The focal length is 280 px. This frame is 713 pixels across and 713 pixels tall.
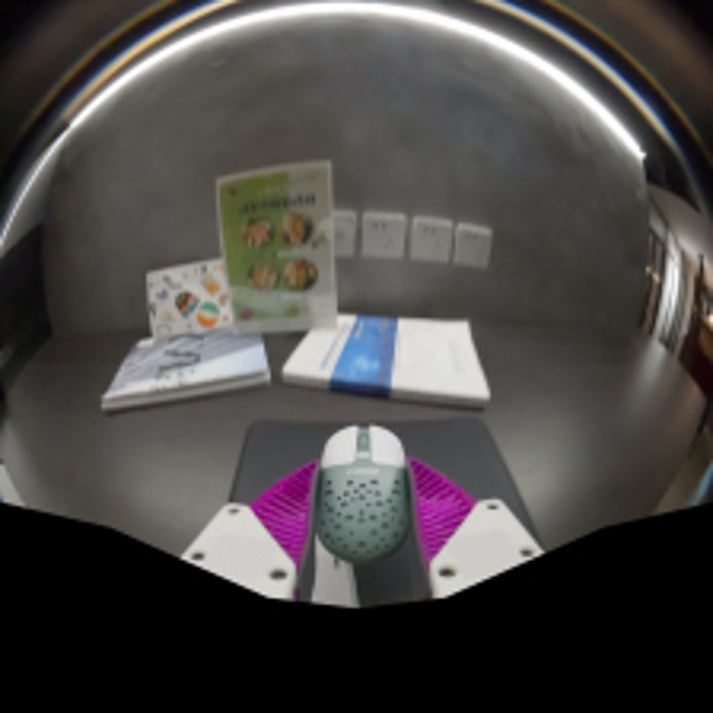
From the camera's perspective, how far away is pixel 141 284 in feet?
1.67

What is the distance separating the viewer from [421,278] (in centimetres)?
57.6

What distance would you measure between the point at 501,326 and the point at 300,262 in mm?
512

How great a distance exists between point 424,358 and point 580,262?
612 millimetres

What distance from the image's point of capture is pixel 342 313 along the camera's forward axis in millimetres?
601

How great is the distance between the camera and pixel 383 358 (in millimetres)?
430

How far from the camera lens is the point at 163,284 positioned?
48.4cm

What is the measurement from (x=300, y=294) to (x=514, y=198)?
1.733 ft

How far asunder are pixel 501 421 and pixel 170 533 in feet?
1.40

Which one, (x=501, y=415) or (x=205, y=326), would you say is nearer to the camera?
(x=501, y=415)

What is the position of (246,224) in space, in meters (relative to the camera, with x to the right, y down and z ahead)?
(-0.195, -0.232, 0.427)

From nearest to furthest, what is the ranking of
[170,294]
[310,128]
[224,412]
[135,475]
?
[135,475], [224,412], [310,128], [170,294]

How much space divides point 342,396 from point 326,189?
338 millimetres

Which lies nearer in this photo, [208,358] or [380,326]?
[208,358]

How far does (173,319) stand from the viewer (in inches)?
19.92

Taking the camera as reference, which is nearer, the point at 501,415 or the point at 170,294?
the point at 501,415

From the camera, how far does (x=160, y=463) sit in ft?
0.81

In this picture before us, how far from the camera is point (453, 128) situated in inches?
16.10

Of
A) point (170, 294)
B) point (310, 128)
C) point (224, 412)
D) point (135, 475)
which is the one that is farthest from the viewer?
point (170, 294)

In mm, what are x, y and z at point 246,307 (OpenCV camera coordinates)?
(-212, -93, 502)

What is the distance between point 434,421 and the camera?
341mm

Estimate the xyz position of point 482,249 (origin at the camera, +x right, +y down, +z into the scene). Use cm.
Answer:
(28.0, -23.7, 54.7)

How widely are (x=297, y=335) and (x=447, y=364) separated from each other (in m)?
0.29
